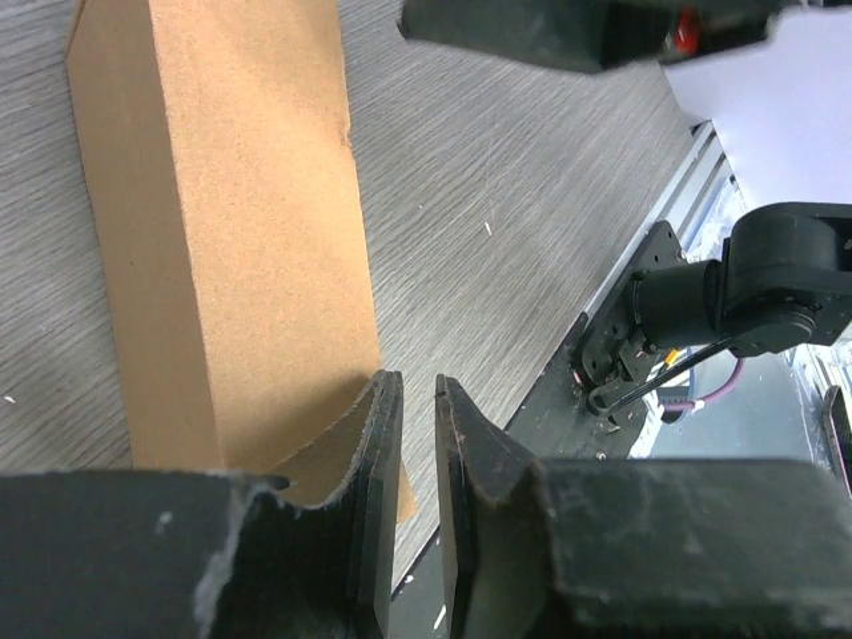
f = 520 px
fingertips to the box at <211, 103> along approach axis - 4.3 centimetres
lateral correction for the box at <211, 103> - left
